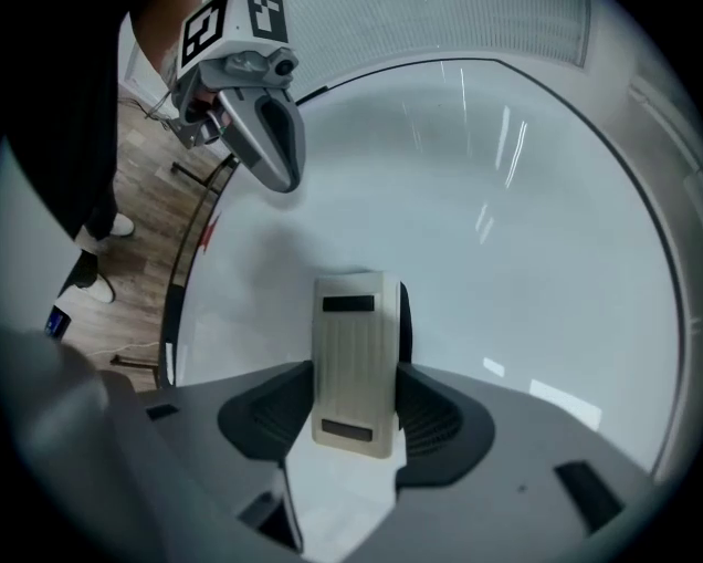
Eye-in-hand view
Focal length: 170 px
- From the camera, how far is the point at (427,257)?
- Around 12.6 cm.
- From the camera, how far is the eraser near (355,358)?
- Around 9.1 cm.
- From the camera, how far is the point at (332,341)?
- Around 9.6 cm.
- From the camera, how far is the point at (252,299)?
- Around 20.6 cm.
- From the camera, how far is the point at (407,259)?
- Around 13.3 cm.
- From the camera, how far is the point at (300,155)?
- Around 14.4 cm.
